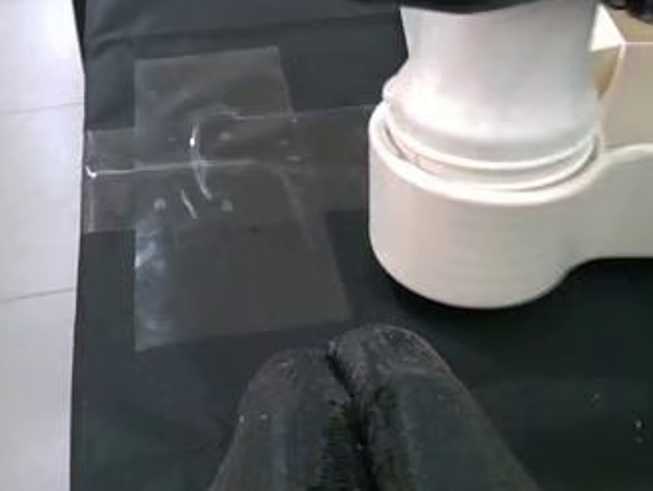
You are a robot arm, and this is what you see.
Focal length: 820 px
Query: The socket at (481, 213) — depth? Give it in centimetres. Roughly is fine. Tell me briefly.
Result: From where the picture was taken, the socket at (481, 213) is about 21 centimetres away.
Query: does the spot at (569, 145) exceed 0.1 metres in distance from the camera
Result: Yes
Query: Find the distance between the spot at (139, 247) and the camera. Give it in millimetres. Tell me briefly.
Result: The estimated depth of the spot at (139, 247) from the camera is 253 millimetres.
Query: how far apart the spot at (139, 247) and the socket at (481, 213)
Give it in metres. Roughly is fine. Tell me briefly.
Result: Between the spot at (139, 247) and the socket at (481, 213), the distance is 0.11 metres.
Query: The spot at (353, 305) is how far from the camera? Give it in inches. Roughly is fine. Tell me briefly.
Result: Measured from the camera, the spot at (353, 305) is 9 inches away.
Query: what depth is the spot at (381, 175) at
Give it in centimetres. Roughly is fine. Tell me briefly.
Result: The estimated depth of the spot at (381, 175) from the camera is 22 centimetres.
